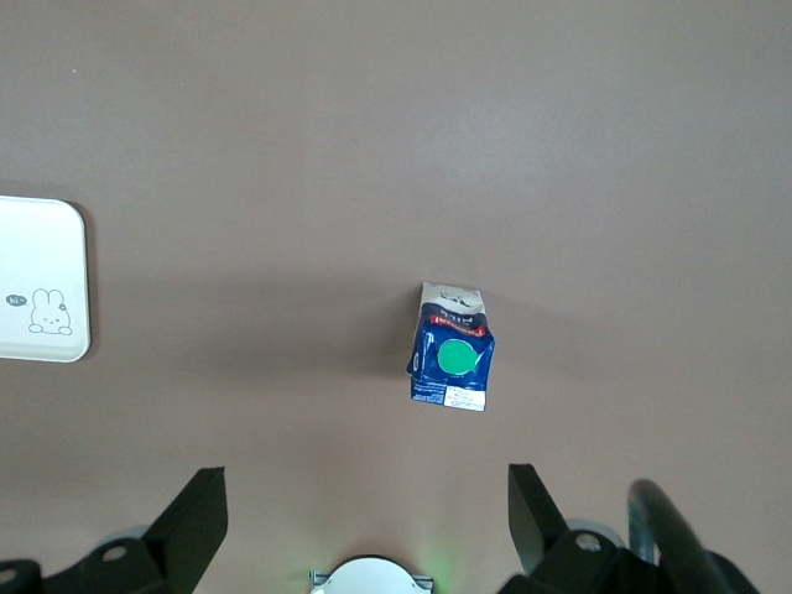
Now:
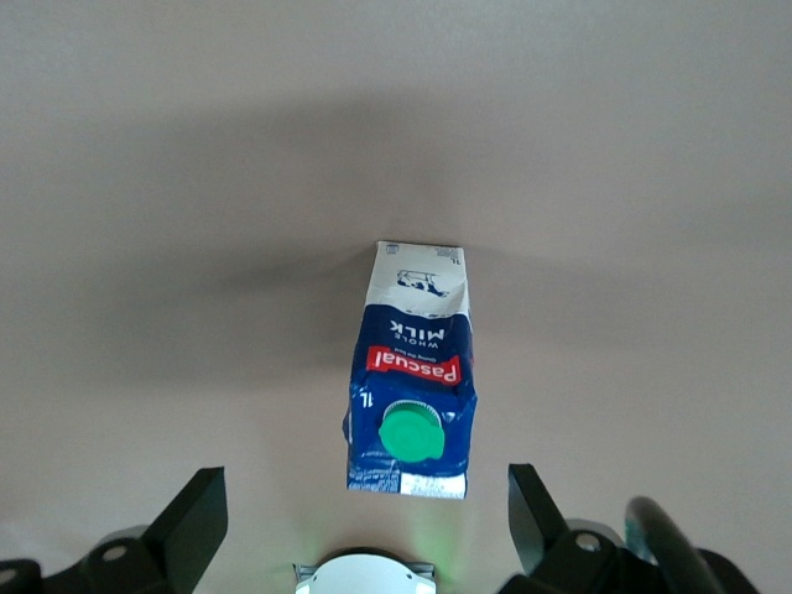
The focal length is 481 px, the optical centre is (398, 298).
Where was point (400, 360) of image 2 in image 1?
[449, 322]
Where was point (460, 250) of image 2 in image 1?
[478, 292]
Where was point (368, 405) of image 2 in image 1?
[431, 341]
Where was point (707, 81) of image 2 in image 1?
[630, 200]
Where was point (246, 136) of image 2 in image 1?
[349, 206]
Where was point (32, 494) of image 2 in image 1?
[105, 476]
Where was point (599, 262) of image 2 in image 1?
[570, 310]
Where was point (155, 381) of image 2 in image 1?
[240, 377]
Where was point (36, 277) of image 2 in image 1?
[179, 287]
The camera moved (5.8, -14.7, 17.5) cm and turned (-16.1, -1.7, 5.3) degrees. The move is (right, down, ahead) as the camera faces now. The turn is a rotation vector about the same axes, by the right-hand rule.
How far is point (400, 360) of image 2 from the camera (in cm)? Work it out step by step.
Match in image 1: (449, 322)
Lens distortion: small
Without the rotation = (449, 322) rotated by (16.1, 1.7, -5.3) degrees = (461, 179)
Disparity in y = 179 - 360 = -181 px
Pixels from centre = 179 - 298 = -119 px
Depth = (focal length * move down - pixels from centre * move ahead) / disparity = (481 * (-14.7) - (-119) * 17.5) / (-181) = (-7070.7 - (-2082.5)) / (-181) = -4988.2 / (-181) = 27.6 cm
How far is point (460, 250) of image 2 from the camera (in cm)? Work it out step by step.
Match in image 1: (478, 292)
Lens distortion: small
Without the rotation = (478, 292) rotated by (16.1, 1.7, -5.3) degrees = (489, 144)
Disparity in y = 144 - 250 = -106 px
Pixels from centre = 144 - 298 = -154 px
Depth = (focal length * move down - pixels from centre * move ahead) / disparity = (481 * (-14.7) - (-154) * 17.5) / (-106) = (-7070.7 - (-2695)) / (-106) = -4375.7 / (-106) = 41.3 cm
